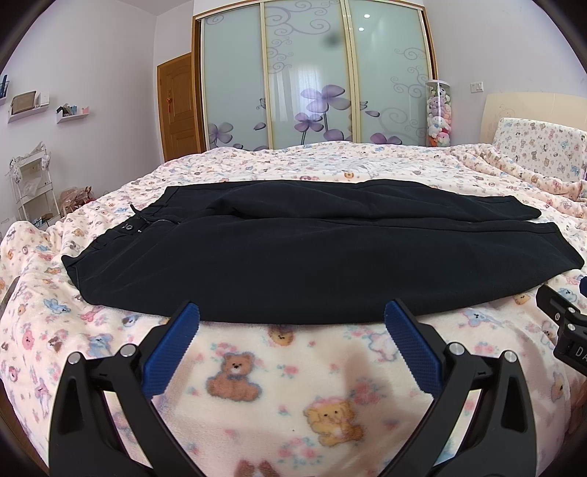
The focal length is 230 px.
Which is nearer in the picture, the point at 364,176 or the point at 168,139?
the point at 364,176

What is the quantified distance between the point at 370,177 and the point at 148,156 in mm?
3291

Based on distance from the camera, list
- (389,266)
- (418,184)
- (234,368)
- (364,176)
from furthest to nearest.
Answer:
(364,176) → (418,184) → (389,266) → (234,368)

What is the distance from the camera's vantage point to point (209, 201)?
1.475 ft

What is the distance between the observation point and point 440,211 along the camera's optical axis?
1.063ft

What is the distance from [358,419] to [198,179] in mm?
756

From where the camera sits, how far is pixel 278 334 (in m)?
0.151

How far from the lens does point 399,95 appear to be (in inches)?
68.33

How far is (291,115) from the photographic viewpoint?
201.0cm

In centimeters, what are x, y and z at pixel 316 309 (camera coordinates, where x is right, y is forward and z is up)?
(1.8, 16.7, -5.4)

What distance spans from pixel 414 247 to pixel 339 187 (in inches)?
8.53

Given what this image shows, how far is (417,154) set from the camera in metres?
0.930

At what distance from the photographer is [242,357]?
0.133 metres

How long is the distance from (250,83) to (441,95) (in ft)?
6.214

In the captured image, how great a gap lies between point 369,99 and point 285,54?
959 mm

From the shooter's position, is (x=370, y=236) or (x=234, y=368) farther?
(x=370, y=236)

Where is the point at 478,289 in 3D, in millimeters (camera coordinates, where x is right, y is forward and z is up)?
(182, 161, -50)

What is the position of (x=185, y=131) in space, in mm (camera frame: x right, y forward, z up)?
(-1532, 2661, 1528)

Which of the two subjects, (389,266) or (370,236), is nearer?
(389,266)

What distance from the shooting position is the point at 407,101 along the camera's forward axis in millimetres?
1748

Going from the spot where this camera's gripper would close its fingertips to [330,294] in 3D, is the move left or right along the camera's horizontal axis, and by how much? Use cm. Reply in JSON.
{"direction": "right", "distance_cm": 3.2}

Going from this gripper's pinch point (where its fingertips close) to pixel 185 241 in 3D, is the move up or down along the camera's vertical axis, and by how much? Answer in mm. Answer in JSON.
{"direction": "up", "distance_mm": 32}

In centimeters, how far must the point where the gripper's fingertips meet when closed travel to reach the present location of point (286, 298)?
5.1

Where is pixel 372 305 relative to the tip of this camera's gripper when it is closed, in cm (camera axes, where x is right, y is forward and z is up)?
(6.3, 3.4, -1.8)

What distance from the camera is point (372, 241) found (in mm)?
249

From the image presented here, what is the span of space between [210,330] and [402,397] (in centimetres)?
14.3

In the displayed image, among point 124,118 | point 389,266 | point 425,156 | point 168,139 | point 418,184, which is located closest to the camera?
point 389,266
